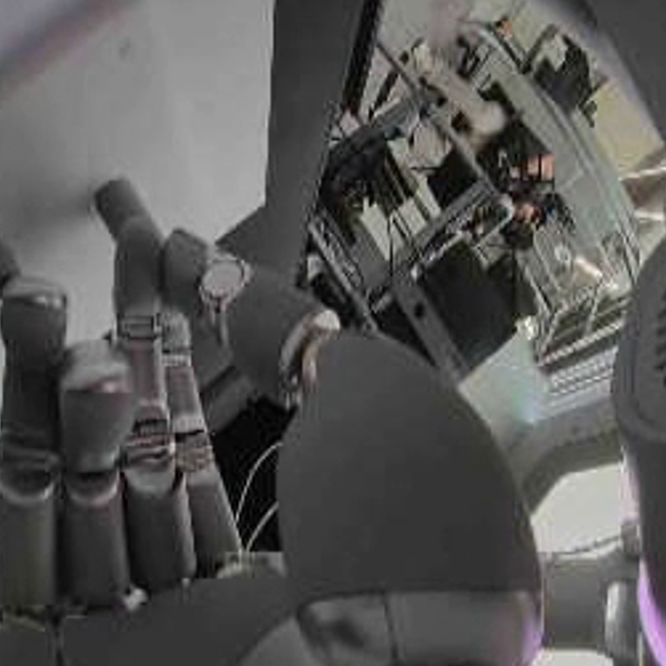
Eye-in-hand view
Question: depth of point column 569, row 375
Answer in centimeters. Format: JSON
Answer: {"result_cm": 345.4}

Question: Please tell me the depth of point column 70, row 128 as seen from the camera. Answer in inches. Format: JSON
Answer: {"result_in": 3.1}

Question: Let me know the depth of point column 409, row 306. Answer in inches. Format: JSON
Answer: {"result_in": 45.8}

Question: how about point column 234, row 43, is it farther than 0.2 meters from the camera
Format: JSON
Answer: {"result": false}

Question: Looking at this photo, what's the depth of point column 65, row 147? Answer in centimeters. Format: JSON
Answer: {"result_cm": 8.3}

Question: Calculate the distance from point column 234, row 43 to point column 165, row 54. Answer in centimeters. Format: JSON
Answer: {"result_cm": 3.0}

